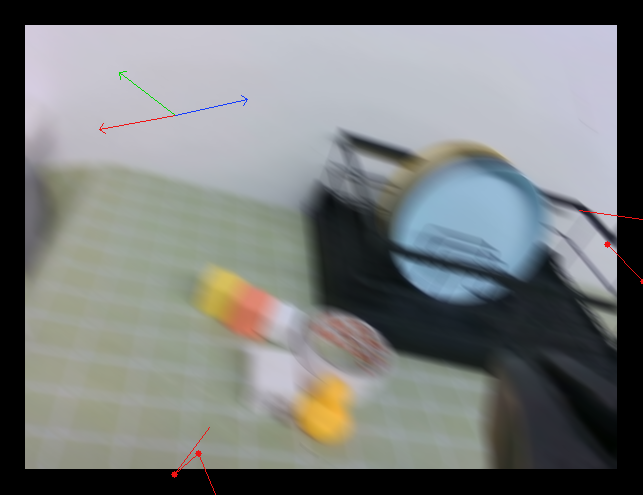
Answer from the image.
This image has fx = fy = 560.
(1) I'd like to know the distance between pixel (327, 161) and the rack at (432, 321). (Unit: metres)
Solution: approx. 0.277 metres
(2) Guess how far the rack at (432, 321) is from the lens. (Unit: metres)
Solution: approx. 0.681 metres
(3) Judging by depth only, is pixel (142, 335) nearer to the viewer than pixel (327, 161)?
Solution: yes
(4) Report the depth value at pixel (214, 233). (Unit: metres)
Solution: approx. 0.702 metres
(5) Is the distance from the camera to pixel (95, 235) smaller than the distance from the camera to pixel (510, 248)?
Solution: yes
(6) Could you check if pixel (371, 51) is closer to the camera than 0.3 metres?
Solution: no
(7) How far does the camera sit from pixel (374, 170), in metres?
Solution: approx. 0.825 metres
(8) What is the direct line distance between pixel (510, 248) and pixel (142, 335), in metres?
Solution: approx. 0.460 metres
